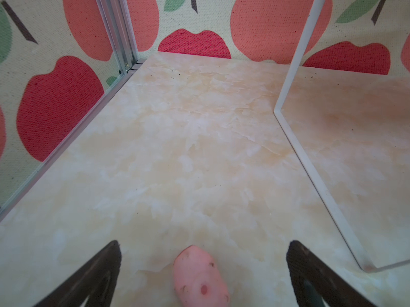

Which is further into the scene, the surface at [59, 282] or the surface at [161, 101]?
The surface at [161, 101] is more distant.
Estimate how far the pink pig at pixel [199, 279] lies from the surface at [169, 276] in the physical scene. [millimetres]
Roughly 36mm.
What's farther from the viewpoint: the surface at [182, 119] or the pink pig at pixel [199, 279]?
Farther: the surface at [182, 119]
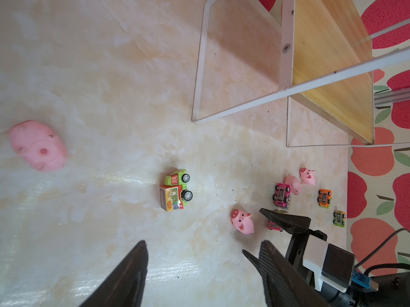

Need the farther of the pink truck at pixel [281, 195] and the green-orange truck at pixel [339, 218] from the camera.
It would be the green-orange truck.
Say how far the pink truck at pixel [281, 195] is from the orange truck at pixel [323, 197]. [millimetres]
Estimated: 236mm.
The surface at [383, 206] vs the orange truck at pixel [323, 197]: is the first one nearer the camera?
No.
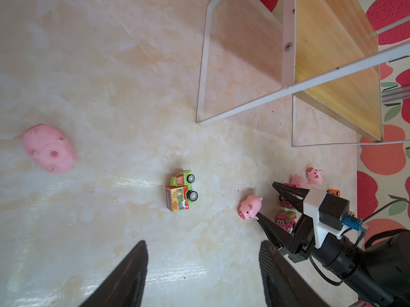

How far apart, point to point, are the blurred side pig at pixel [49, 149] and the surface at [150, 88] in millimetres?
Estimated: 134mm.
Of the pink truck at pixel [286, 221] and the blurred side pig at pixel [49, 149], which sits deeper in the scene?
The farther one is the pink truck.
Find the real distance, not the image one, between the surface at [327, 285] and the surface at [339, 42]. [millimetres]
My estimate is 589mm.
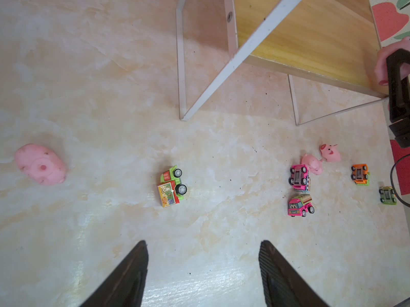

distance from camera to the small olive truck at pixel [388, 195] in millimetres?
493mm or so.
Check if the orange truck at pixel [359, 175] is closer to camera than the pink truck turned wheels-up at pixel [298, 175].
No.
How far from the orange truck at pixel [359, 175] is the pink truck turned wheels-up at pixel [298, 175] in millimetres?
236mm
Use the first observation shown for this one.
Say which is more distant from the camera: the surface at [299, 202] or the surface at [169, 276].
The surface at [299, 202] lies farther out.
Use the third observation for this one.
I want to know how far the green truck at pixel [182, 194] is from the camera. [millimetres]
The camera is 232mm from the green truck at pixel [182, 194].
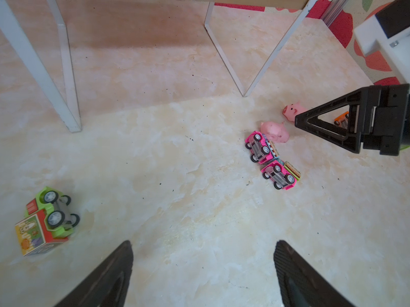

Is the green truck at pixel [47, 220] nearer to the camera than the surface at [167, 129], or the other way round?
The green truck at pixel [47, 220], it seems.
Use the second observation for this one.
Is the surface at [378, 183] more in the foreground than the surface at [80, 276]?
No.
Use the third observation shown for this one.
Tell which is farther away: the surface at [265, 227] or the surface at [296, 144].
Looks like the surface at [296, 144].
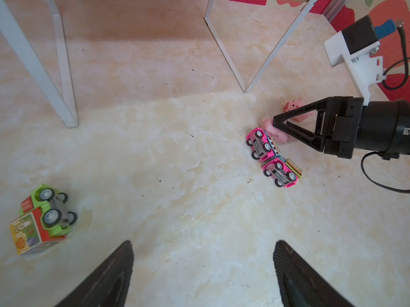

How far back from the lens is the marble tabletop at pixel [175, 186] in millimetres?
226mm.
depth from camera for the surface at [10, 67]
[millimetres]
It's about 227mm away.
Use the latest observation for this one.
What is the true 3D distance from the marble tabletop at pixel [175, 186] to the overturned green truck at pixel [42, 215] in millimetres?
Around 130mm.
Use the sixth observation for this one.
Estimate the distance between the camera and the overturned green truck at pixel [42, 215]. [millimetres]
156mm, roughly.
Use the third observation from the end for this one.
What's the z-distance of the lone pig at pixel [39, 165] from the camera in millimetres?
185mm.
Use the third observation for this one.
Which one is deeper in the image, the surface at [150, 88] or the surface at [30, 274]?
It's the surface at [150, 88].
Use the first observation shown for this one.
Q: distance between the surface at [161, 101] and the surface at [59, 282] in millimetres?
236mm or so.
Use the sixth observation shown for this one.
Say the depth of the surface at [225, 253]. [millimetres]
210mm from the camera.
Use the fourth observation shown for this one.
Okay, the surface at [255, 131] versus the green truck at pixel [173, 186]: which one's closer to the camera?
The green truck at pixel [173, 186], I think.
